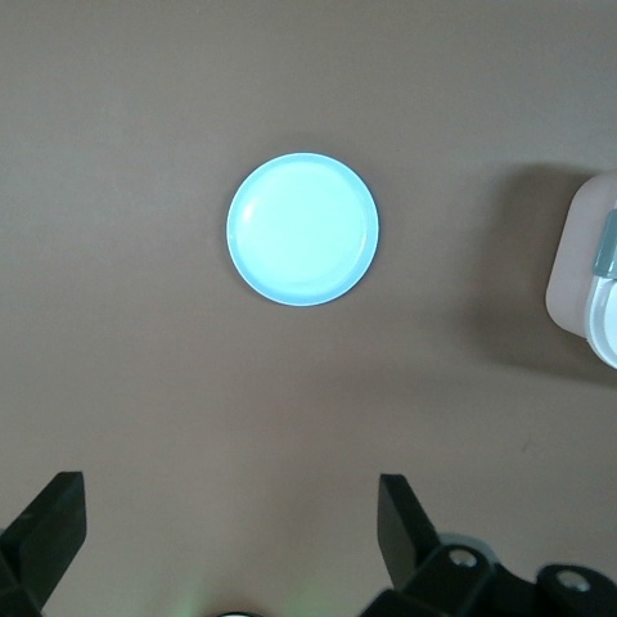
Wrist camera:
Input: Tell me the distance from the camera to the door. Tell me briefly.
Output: I don't see a door.
Input: Where in the image can you see a blue plate?
Output: (x=301, y=230)
